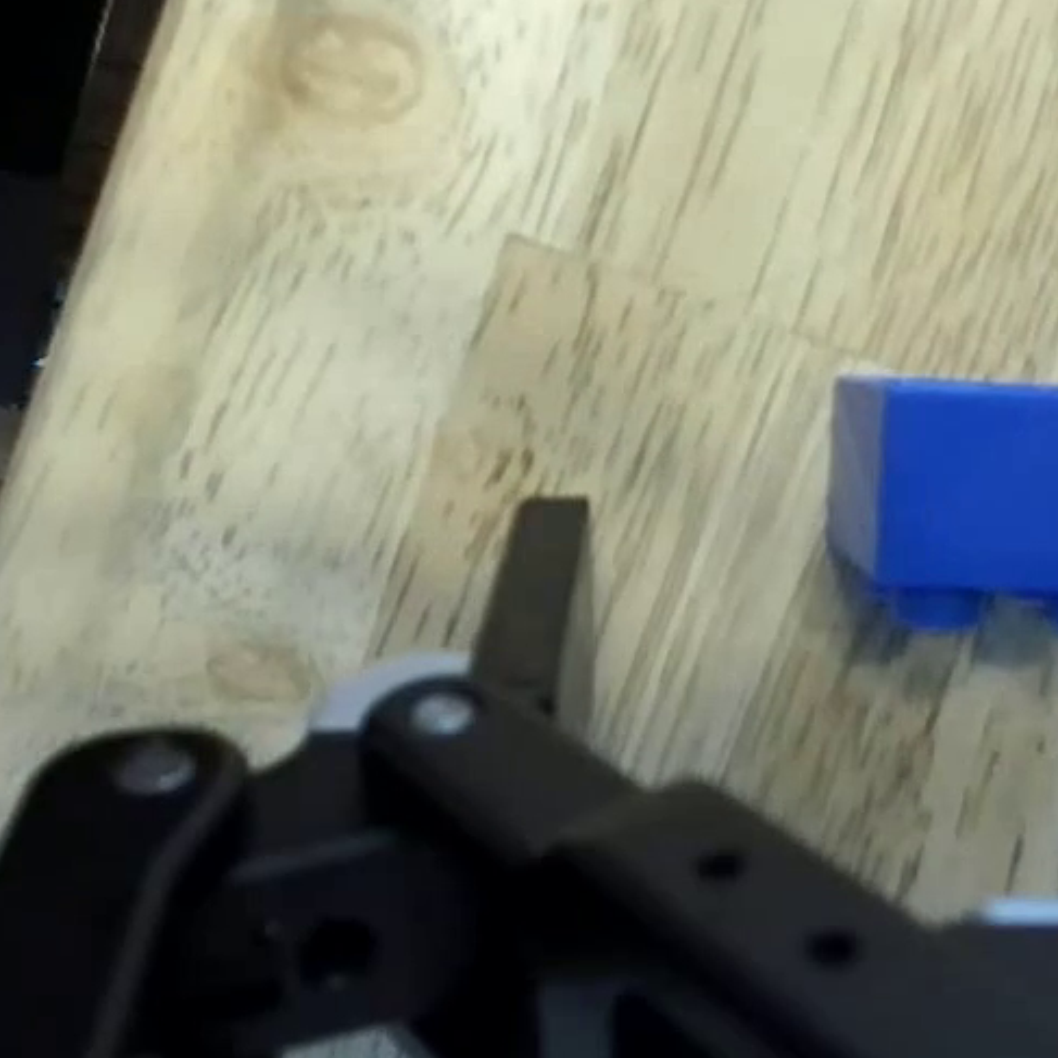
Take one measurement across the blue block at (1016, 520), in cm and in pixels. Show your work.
Actual size ≈ 2.0 cm
Edge pixels: (1013, 600), (1023, 385)
Size in pixels = √((1023 - 1013)² + (600 - 385)²) = 215 px
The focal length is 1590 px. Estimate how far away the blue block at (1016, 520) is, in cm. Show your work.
Depth = focal length × actual size / size in pixels = 1590 × 2.0 / 215 = 14.8 cm
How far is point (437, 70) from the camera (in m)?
0.176
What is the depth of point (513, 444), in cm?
17.8
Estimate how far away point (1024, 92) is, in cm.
18.0
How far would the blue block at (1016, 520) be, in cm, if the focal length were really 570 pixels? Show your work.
Depth = focal length × actual size / size in pixels = 570 × 2.0 / 215 = 5.3 cm
